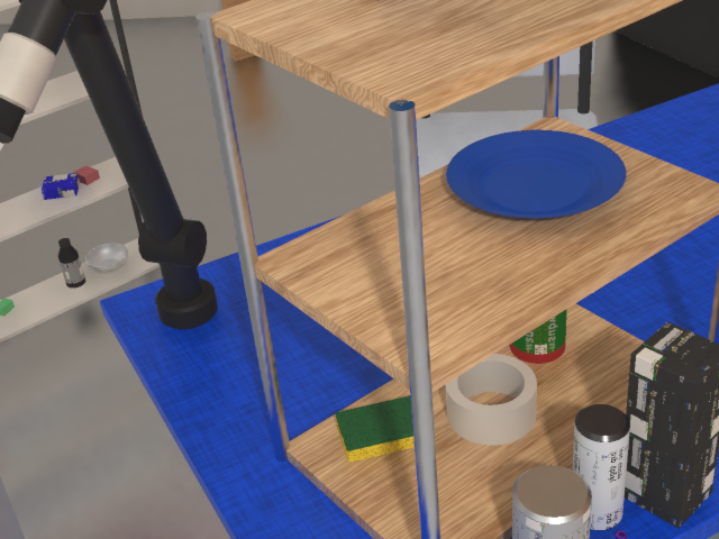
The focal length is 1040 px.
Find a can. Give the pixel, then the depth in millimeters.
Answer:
(602, 460), 1010 millimeters

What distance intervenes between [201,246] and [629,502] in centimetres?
63.6

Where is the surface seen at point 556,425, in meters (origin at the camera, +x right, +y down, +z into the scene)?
(0.224, 0.177, 1.181)

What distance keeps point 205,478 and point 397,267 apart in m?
0.36

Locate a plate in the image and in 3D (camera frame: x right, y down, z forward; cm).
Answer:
(536,174), at (19.2, -10.3, 113.0)

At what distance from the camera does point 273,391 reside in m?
1.13

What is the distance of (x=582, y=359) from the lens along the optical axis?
1269 mm

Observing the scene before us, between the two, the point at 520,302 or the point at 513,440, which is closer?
the point at 520,302

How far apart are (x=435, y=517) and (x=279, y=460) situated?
292 millimetres

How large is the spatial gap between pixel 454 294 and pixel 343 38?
269mm

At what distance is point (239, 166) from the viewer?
38.51 inches

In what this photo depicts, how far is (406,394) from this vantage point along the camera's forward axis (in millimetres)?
1245

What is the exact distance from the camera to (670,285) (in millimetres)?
1404

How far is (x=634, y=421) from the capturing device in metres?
1.04

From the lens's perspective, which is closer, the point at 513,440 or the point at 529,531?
the point at 529,531

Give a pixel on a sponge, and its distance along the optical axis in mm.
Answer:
[376, 429], 1165 mm

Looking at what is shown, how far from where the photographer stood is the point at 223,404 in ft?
4.21

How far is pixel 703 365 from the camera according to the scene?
3.194 feet

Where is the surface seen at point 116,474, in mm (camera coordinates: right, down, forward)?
(-528, 445, 2263)

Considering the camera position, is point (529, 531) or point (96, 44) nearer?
point (529, 531)
